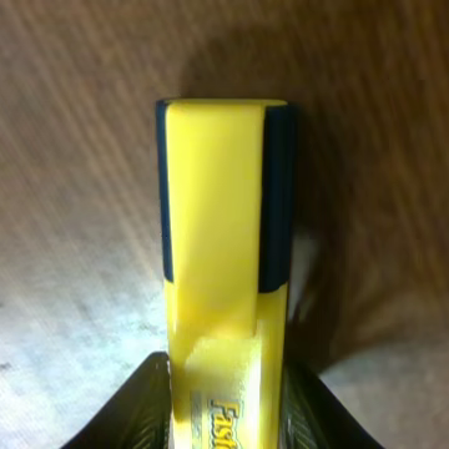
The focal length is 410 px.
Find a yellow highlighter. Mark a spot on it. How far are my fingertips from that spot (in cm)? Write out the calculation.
Where the fingertips would meet: pixel (225, 371), depth ≈ 9.5 cm
Yellow highlighter: pixel (225, 137), depth ≈ 6.4 cm
Forward = object depth − fingertip depth = 6.4 − 9.5 = -3.1 cm
Right of the fingertips ≈ 0.0 cm
Down from the fingertips ≈ -4.8 cm
Total distance = √(forward² + right² + down²) = √((-3.1)² + 0.0² + (-4.8)²) = 5.7 cm
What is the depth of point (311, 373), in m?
0.079
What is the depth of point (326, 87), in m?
0.074
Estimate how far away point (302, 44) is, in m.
0.072
